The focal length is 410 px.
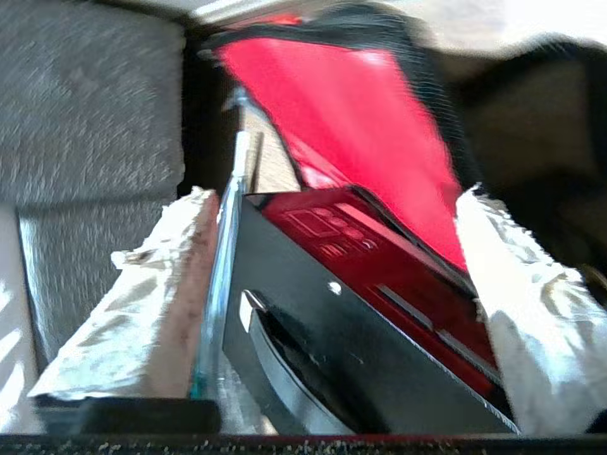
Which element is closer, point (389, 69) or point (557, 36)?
point (389, 69)

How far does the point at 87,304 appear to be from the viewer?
0.62 m

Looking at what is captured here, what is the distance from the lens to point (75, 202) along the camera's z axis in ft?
1.80

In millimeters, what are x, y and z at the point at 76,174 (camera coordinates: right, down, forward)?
(-300, -70, 540)

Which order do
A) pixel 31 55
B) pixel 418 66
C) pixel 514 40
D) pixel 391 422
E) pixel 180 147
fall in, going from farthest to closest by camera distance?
pixel 180 147 → pixel 31 55 → pixel 514 40 → pixel 391 422 → pixel 418 66

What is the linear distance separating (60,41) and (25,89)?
0.07 meters

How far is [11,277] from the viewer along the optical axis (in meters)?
0.57

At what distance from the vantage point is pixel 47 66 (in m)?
0.49

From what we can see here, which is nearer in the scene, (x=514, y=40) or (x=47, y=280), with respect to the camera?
(x=514, y=40)

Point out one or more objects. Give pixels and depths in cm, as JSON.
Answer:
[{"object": "case", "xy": [339, 328], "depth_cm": 24.3}]

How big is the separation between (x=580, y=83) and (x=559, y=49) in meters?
0.03

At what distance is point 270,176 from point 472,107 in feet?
1.11

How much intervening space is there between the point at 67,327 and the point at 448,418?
1.994 ft

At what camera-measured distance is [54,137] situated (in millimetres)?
514

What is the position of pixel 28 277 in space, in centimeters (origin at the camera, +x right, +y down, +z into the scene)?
(-38.9, 7.0, 57.5)

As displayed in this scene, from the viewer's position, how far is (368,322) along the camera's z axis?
0.23 metres

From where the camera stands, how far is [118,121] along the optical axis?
0.55 meters

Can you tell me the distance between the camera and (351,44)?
0.15 m
